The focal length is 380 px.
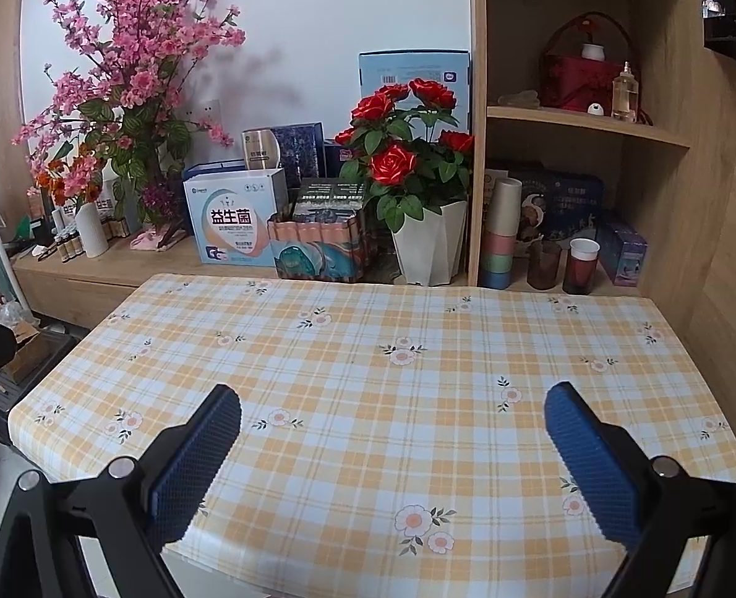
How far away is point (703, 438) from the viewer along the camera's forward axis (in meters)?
0.356

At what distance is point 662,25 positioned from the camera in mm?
455

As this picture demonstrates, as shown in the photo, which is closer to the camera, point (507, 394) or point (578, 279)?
point (507, 394)

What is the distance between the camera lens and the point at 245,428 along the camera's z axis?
0.480 meters

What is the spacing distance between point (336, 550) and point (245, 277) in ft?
2.356

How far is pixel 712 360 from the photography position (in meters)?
0.538

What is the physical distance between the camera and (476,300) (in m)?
0.713

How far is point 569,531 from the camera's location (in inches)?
12.30

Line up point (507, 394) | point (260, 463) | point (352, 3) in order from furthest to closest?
point (352, 3)
point (507, 394)
point (260, 463)

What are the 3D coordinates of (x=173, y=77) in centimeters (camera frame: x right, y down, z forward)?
(-62.9, -68.3, 94.0)

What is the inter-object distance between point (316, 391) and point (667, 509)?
20.20 inches

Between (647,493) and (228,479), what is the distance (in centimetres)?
45.7

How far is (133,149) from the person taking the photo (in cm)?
96.6

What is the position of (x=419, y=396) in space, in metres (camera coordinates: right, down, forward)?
(0.070, 0.136, 0.519)

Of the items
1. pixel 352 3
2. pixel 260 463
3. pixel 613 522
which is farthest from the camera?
pixel 352 3

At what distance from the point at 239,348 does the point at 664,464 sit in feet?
2.095

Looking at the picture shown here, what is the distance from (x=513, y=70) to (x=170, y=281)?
39.20 inches

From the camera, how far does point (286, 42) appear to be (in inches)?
35.24

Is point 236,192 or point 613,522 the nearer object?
point 613,522

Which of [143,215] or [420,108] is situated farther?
[143,215]

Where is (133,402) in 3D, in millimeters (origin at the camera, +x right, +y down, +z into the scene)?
(-380, 169, 517)

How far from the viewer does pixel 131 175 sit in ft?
3.451

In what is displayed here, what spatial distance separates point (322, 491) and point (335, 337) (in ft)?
0.956
